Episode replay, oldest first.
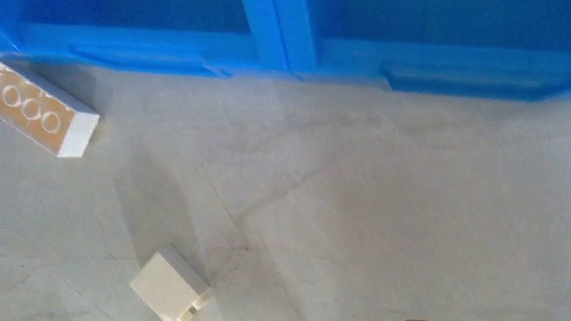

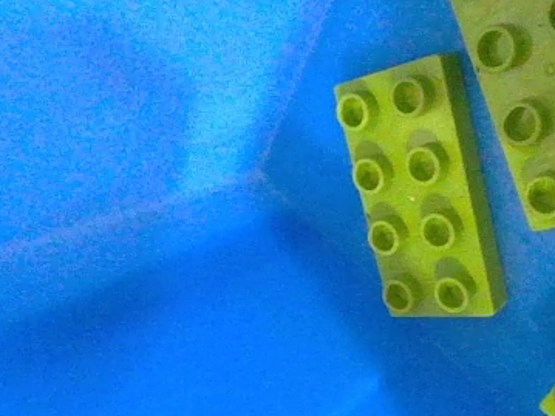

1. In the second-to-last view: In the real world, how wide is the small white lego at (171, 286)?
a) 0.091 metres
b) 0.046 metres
b)
